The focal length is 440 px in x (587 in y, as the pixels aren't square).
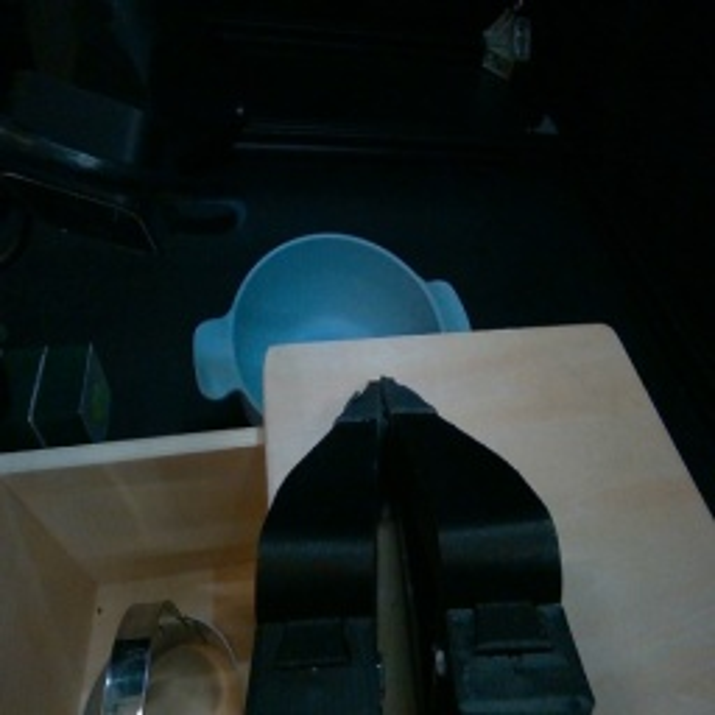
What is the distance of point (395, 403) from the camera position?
0.397 ft

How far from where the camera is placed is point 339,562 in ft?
0.236

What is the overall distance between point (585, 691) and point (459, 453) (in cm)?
3.9

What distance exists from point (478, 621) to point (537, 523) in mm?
16

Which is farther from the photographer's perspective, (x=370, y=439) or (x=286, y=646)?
(x=370, y=439)

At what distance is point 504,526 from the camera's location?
0.242 feet

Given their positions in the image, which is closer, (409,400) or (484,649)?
(484,649)

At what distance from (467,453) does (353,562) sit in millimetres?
34

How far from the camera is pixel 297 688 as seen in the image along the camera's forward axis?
2.59 inches

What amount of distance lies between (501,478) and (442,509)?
0.047ft

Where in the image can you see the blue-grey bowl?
[322, 308]

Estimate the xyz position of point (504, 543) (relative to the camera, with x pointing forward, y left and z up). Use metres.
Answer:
(0.072, -0.024, -0.023)

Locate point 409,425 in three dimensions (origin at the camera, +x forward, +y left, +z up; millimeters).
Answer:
(109, -13, -13)

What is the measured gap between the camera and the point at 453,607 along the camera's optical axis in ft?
0.234

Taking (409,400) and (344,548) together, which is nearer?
(344,548)

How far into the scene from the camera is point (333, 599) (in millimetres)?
72

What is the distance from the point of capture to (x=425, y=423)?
0.356 feet

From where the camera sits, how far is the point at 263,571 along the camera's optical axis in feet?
0.235
